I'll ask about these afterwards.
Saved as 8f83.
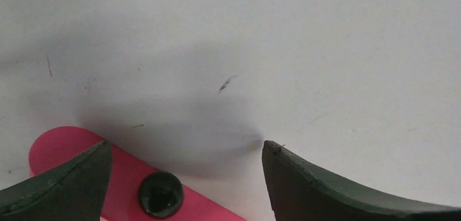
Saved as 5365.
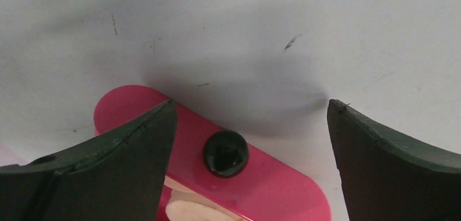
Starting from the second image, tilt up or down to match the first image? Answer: up
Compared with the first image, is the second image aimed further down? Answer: yes
